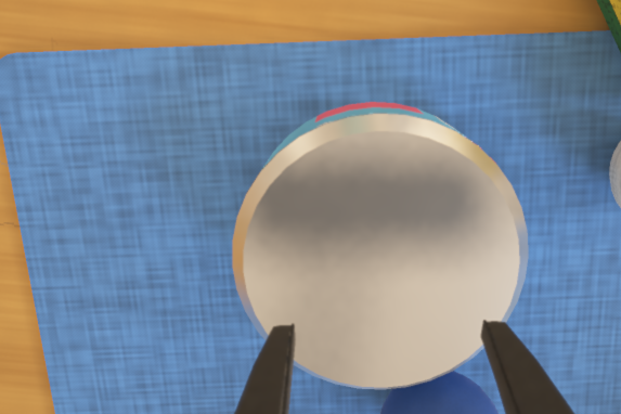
The gripper's remaining advance to be level with the can is 32 millimetres.
